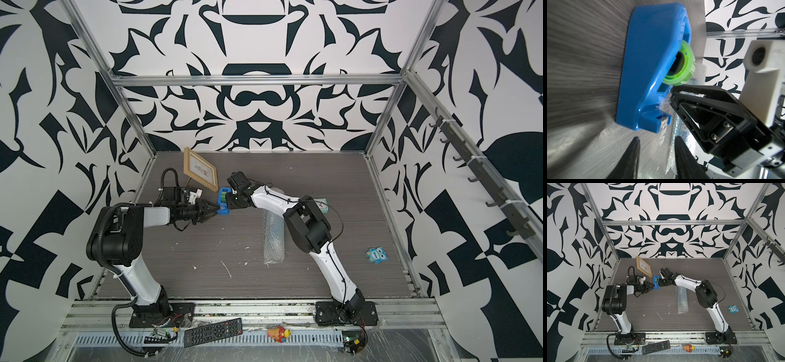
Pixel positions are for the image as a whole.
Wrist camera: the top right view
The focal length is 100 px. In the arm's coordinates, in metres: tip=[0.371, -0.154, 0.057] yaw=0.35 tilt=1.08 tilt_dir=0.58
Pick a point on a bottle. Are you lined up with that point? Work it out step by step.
Bottle: at (680, 128)
Where the gripper would land if it went straight down: (624, 129)
Error right in the image ≈ 0.185 m
Error up in the image ≈ -0.112 m
Image right, in the arm's axes = (cos(yaw), sin(yaw)) = (cos(0.35), sin(0.35)) = (0.939, 0.343)
Image up, in the arm's axes = (-sin(yaw), cos(yaw)) = (-0.343, 0.939)
Move = error right × image right + error up × image up = 0.185 × (0.939, 0.343) + (-0.112) × (-0.343, 0.939) = (0.212, -0.042) m
Goal = tip + move = (0.371, -0.154) + (0.212, -0.042) = (0.583, -0.196) m
Distance to move = √(0.212² + (-0.042)²) = 0.216 m
Lined up (within 0.02 m)? 0.216 ≥ 0.02, so no
